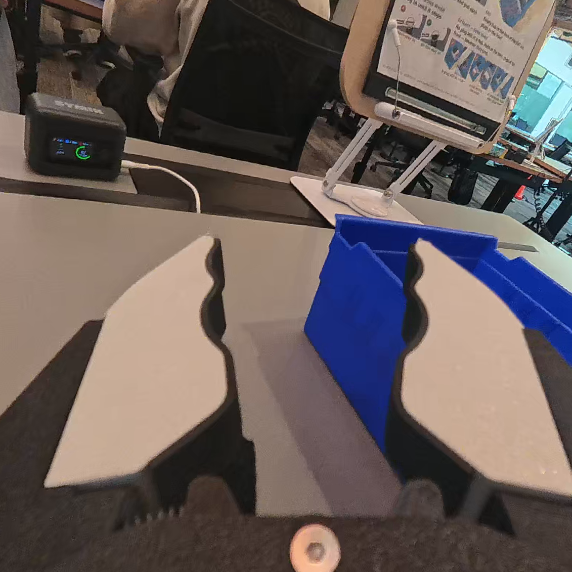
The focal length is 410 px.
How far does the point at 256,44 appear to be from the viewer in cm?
108.6

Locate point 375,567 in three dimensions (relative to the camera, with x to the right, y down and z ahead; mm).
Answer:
(11, 33, 49)

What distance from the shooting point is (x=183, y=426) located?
0.07 m

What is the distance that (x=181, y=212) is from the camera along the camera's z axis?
0.42 m

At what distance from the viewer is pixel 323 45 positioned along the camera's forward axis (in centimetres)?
112.7

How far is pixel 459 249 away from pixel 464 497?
1.131 ft

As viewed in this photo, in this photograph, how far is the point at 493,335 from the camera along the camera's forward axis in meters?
0.09

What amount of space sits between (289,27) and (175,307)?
1.20 m

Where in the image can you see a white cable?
(190,186)

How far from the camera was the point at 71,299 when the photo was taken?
0.28 metres

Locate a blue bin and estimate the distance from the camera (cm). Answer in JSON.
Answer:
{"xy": [351, 307], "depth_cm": 27.4}

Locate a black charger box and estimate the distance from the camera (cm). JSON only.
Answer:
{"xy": [74, 137], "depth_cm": 37.7}

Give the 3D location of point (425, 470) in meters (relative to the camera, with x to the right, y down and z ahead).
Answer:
(0.025, 0.032, 0.070)

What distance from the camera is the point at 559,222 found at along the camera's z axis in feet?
13.21

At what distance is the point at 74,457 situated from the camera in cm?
6.7
